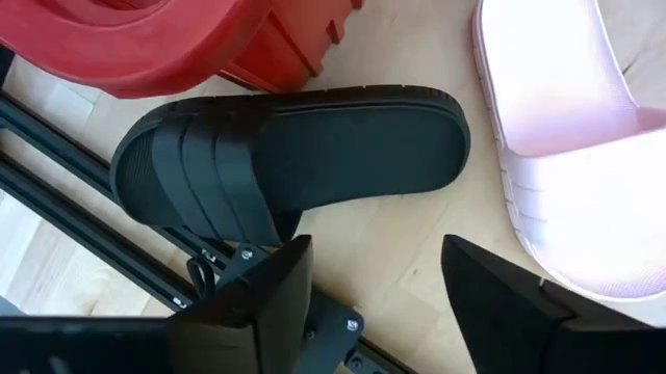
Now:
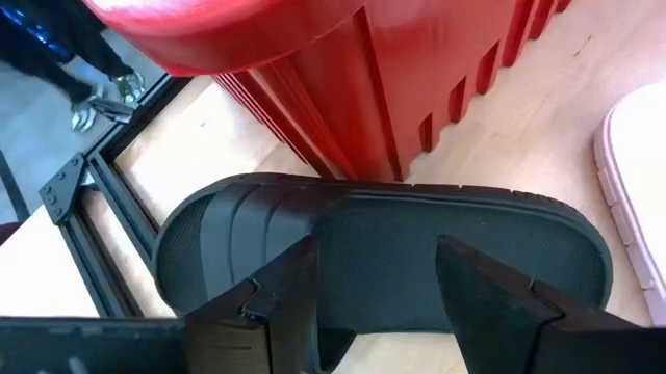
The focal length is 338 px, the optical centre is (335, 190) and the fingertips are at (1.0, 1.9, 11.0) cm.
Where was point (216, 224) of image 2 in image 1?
[167, 157]
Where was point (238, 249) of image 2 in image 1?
[195, 175]
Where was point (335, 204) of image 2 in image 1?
[266, 127]
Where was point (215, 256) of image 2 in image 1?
[175, 183]
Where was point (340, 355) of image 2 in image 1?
[293, 229]
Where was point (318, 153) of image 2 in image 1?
[240, 80]
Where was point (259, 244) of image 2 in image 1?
[211, 168]
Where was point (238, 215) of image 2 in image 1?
[185, 146]
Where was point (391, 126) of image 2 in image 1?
[299, 49]
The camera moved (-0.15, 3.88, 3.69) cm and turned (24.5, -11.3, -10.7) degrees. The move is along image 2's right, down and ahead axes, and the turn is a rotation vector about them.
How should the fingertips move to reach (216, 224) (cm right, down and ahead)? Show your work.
Same point in image 1: (167, 157)
Lens distortion: small
Corrected for the turn = (167, 157) rotated by (-24.5, 11.3, 10.7) degrees = (235, 278)
Disparity in y = 278 − 224 = 54 px
Pixels from centre = 278 − 190 = 88 px
Depth = (focal length × move down − pixels from centre × move ahead) / disparity = (338 × 3.88 − 88 × 3.69) / 54 = (1311.44 − 324.72) / 54 = 986.72 / 54 = 18.3 cm
Right of the camera = (x − centre x) × depth / focal length = (216 − 335) × 18.3 / 338 = -6.4 cm
Down from the camera = (y − centre y) × depth / focal length = (224 − 190) × 18.3 / 338 = 1.8 cm
Offset = (right, down, depth) − fingertips = (-6.4, 1.8, 18.3) − (1.0, 1.9, 11.0) = (-7.4, -0.1, 7.3) cm
Between the fingers? no
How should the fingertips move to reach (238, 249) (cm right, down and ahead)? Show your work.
Same point in image 1: (195, 175)
Lens distortion: small
Corrected for the turn = (195, 175) rotated by (-24.5, 11.3, 10.7) degrees = (254, 301)
Disparity in y = 301 − 249 = 52 px
Pixels from centre = 301 − 190 = 111 px
Depth = (focal length × move down − pixels from centre × move ahead) / disparity = (338 × 3.88 − 111 × 3.69) / 52 = (1311.44 − 409.59) / 52 = 901.85 / 52 = 17.3 cm
Right of the camera = (x − centre x) × depth / focal length = (238 − 335) × 17.3 / 338 = -5.0 cm
Down from the camera = (y − centre y) × depth / focal length = (249 − 190) × 17.3 / 338 = 3.0 cm
Offset = (right, down, depth) − fingertips = (-5.0, 3.0, 17.3) − (1.0, 1.9, 11.0) = (-6.0, 1.1, 6.3) cm
Between the fingers? no
